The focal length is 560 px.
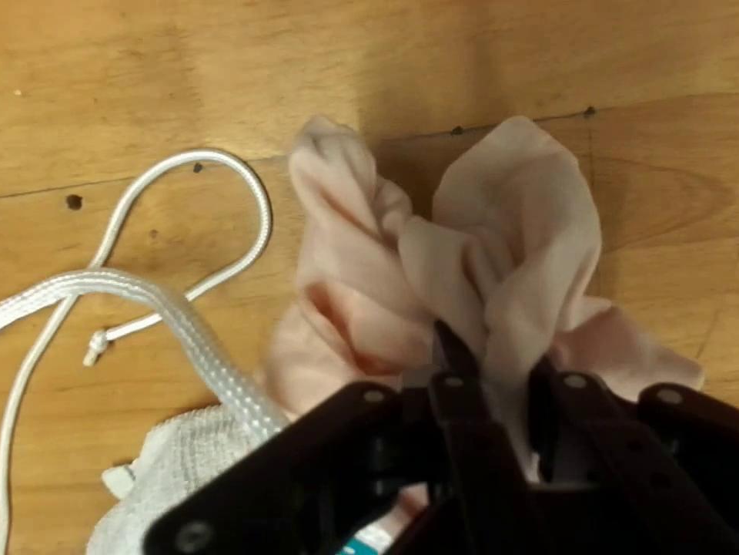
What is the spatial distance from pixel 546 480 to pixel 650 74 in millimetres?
236

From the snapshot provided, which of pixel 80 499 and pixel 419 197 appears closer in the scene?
pixel 419 197

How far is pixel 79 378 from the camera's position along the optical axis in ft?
1.180

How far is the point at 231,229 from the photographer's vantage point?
1.073 feet

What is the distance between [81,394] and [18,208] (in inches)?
4.72

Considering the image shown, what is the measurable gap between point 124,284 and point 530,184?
0.254 m

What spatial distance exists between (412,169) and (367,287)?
0.145 m

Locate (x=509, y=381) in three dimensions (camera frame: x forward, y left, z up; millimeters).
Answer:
(144, -36, -27)

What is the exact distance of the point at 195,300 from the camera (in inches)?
13.38

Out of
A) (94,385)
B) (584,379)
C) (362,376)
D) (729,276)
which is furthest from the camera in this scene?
(94,385)

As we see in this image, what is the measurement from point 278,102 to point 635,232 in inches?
8.10

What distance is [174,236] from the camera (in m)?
0.331

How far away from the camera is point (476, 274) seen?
0.167 meters

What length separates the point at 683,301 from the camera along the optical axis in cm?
31.0

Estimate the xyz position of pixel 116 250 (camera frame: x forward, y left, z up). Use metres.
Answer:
(0.337, 0.149, 0.016)

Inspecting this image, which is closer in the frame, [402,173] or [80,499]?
[402,173]

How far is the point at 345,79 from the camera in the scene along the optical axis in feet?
0.985

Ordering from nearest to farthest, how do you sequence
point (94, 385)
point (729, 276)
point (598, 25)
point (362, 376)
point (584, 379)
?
point (584, 379)
point (362, 376)
point (598, 25)
point (729, 276)
point (94, 385)

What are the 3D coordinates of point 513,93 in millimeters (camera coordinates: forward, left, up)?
(293, -75, 96)

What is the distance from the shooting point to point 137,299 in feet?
1.099

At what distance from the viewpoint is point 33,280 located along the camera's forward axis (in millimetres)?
346

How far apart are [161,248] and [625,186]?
0.263 m
